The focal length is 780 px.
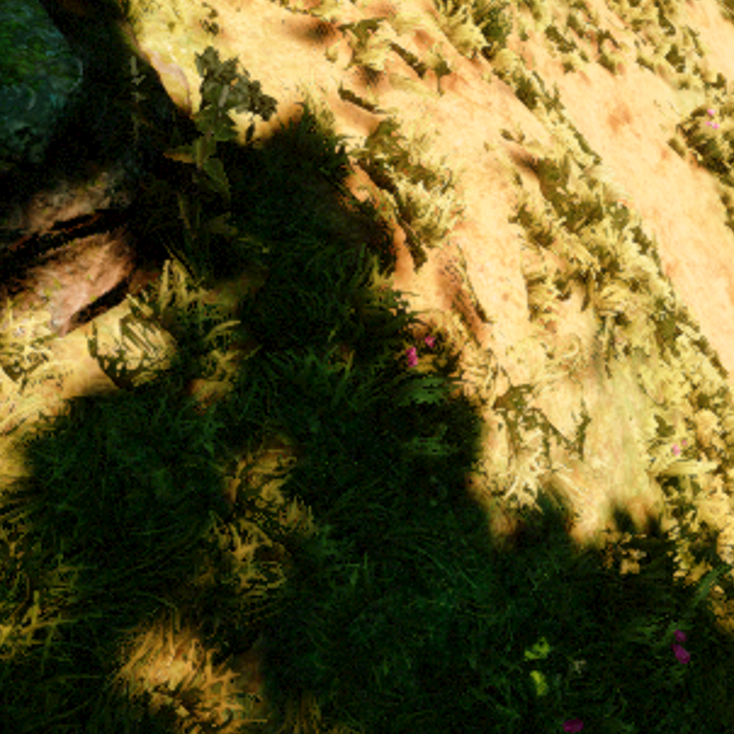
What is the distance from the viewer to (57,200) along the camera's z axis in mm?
2238

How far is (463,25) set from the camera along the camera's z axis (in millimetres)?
4166

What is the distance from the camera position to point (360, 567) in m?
2.54

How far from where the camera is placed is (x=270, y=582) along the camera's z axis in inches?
93.4

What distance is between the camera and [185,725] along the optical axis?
2.13 m

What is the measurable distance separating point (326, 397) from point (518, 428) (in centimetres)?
85

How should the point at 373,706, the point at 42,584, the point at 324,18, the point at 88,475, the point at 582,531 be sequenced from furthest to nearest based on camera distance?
the point at 324,18 → the point at 582,531 → the point at 373,706 → the point at 88,475 → the point at 42,584

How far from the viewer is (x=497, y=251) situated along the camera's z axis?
328 cm

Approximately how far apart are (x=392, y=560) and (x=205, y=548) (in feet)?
2.10

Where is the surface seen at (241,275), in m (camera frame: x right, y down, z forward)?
(-0.44, -0.31, 2.74)

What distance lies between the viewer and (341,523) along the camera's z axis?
2.53 meters

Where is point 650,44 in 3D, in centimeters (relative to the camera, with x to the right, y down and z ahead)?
(313, -354, 867)

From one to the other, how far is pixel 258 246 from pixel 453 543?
1271mm

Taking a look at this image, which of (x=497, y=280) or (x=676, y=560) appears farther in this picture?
(x=676, y=560)

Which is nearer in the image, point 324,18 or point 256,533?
point 256,533

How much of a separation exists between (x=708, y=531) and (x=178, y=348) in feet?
9.72

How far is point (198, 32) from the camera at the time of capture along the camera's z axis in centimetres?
321

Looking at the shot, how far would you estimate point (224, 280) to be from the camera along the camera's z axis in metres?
2.72

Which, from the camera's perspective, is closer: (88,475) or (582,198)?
(88,475)

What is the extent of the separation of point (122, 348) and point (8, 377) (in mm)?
343

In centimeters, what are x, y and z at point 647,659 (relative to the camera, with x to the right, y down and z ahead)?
(115, 121, 313)

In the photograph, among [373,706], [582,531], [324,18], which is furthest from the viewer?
[324,18]

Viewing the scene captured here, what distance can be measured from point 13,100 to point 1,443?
3.01ft
